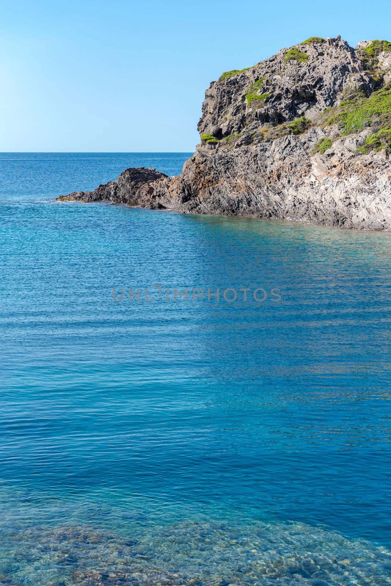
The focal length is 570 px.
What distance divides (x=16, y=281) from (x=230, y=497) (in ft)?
94.8

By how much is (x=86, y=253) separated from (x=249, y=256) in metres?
15.1

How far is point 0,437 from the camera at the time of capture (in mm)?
18094

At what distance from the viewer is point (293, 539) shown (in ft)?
44.6

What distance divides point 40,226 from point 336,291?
43.4 metres

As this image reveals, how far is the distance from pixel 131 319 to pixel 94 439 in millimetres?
14015

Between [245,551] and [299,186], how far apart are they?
192 feet

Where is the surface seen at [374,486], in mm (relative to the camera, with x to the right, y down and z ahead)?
(4942, 5346, 15664)

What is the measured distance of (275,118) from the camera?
76.1m

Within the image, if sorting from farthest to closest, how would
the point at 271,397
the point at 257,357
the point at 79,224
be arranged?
1. the point at 79,224
2. the point at 257,357
3. the point at 271,397

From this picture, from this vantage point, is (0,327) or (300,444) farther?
(0,327)

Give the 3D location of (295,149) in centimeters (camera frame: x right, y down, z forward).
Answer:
(1237, -1776, 7006)

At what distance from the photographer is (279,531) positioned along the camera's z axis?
45.6ft

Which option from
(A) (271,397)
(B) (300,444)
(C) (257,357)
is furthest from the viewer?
(C) (257,357)

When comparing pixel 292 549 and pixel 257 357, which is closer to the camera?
pixel 292 549

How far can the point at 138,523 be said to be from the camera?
1416cm

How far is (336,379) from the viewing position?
23094 millimetres

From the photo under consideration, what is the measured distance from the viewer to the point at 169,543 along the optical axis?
13.5 m

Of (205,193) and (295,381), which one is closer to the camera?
(295,381)

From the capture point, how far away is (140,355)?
25.6 m

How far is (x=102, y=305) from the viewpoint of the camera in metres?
34.2

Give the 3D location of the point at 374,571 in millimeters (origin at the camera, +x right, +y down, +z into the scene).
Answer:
(3956, 6166, 12539)

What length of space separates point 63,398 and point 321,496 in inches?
398
